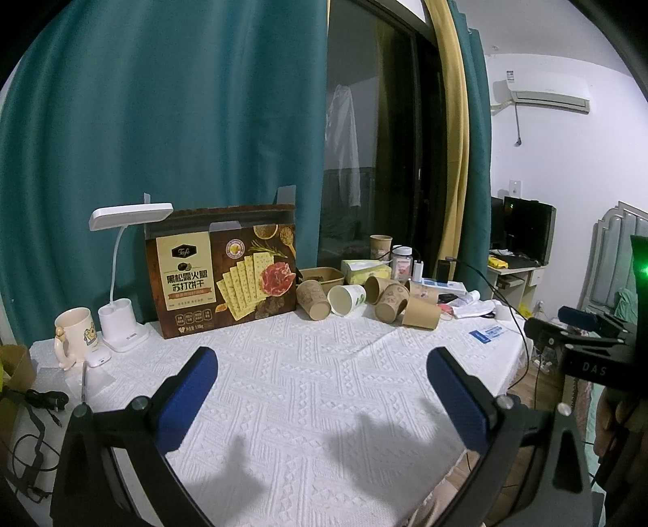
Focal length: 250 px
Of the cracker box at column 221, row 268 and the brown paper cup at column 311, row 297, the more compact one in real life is the brown paper cup.
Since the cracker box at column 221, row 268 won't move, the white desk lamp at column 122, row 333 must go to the right in the image to meet it.
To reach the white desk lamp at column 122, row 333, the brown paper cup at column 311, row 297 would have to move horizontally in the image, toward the left.
